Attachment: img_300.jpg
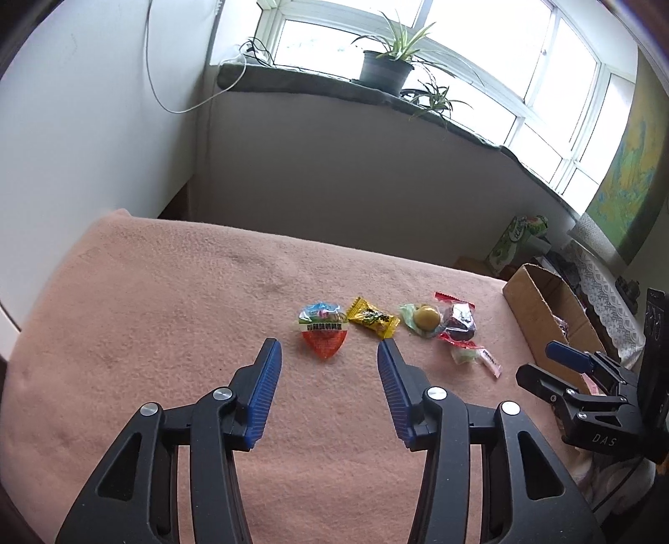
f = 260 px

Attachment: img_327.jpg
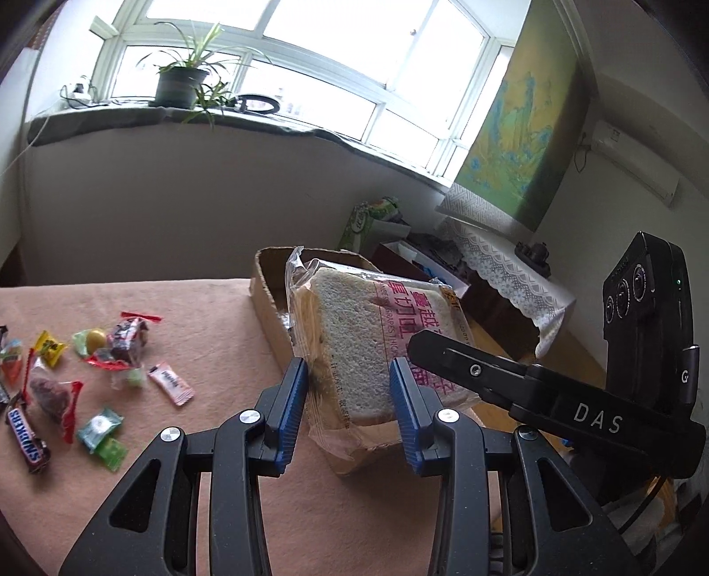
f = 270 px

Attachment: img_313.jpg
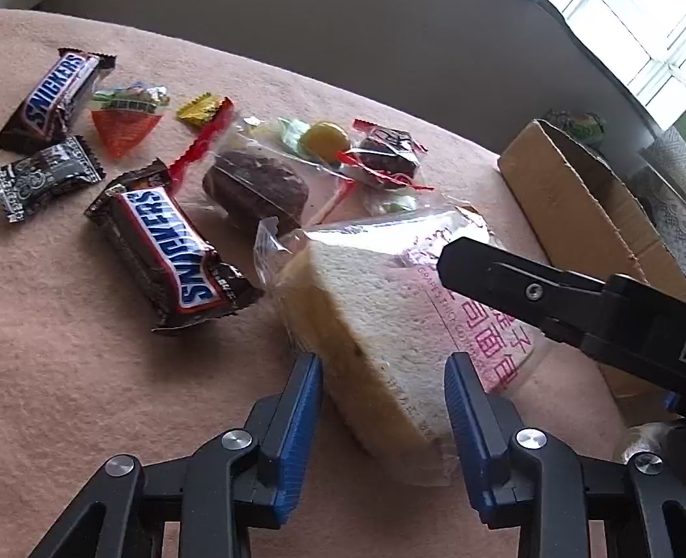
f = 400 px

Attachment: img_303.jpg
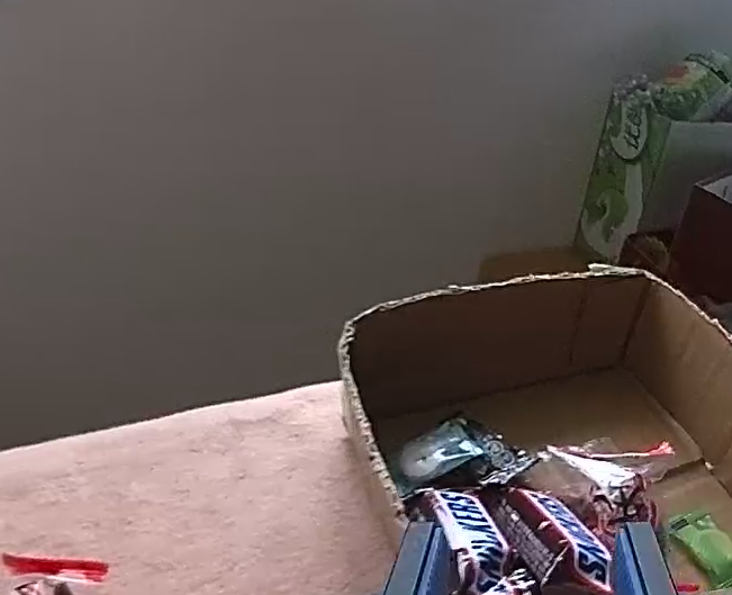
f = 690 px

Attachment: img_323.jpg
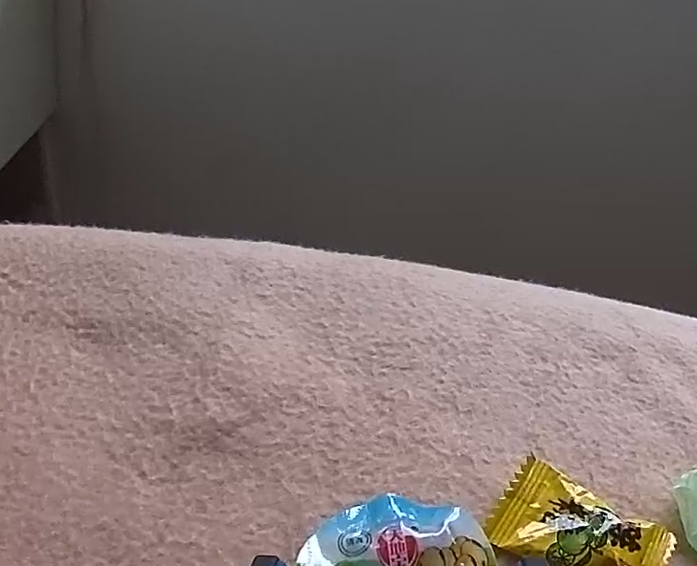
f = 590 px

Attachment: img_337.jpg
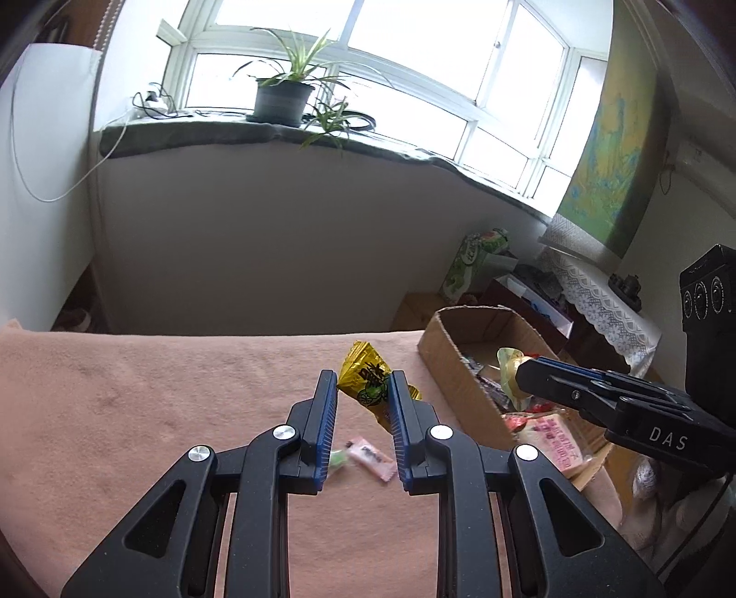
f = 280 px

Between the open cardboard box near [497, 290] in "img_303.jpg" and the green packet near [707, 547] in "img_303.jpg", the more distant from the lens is the open cardboard box.
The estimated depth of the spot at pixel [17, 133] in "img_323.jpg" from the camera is 51.6 cm.
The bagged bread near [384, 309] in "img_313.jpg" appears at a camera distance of 13.2 cm.
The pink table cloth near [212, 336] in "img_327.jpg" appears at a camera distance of 26.2 cm.
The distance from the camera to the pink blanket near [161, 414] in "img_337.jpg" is 18.7 cm.
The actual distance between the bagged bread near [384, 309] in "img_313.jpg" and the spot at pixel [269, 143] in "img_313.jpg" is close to 13.7 cm.
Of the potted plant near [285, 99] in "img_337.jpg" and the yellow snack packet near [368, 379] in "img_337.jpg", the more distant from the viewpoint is the potted plant.
